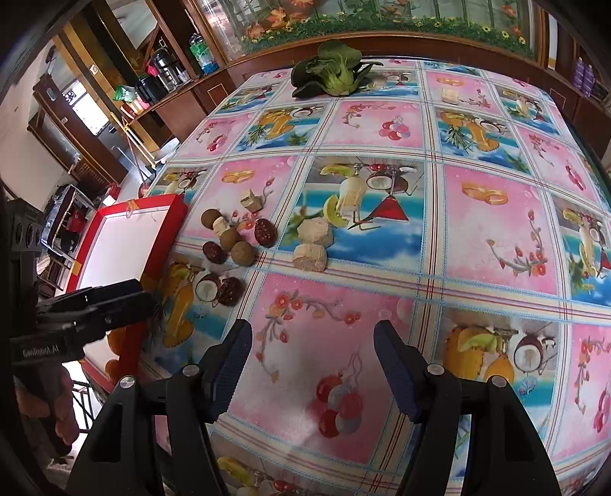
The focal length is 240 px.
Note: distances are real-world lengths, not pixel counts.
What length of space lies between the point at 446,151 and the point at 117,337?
41.8cm

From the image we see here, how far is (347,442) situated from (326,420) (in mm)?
23

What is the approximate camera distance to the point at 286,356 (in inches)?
6.50

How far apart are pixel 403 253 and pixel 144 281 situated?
261mm

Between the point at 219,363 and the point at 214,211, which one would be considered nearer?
the point at 219,363

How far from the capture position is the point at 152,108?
3.552 ft

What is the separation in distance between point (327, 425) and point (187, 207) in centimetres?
29.5

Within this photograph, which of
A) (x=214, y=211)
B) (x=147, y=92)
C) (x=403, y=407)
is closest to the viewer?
(x=403, y=407)

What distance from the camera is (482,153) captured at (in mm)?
200

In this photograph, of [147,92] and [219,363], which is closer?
[219,363]

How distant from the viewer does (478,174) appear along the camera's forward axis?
189mm

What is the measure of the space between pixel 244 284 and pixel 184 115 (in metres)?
1.60

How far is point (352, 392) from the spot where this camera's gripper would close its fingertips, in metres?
0.06

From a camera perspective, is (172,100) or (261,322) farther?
(172,100)

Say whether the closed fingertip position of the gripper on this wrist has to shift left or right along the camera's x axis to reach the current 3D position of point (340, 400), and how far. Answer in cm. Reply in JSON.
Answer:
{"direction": "right", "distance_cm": 1.9}

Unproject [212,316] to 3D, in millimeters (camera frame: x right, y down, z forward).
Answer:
(-90, 49, 197)

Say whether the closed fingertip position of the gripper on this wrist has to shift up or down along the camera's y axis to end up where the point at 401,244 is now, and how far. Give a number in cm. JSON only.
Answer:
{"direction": "up", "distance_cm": 5.1}

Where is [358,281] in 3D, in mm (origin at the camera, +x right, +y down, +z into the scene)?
(36, 14, 177)

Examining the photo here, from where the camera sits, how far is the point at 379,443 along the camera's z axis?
119mm

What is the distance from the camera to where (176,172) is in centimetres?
33.5

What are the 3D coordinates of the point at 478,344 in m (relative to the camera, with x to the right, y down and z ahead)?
(0.119, 0.059, 0.130)

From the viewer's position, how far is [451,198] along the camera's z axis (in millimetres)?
186

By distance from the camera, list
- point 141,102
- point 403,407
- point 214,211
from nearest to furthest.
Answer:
point 403,407 → point 214,211 → point 141,102

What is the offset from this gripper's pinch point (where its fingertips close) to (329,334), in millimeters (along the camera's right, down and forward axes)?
(12, 15, 35)

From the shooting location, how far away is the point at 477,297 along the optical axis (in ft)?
0.47

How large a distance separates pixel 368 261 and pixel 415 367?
11.4 centimetres

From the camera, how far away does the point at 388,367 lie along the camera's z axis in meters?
0.09
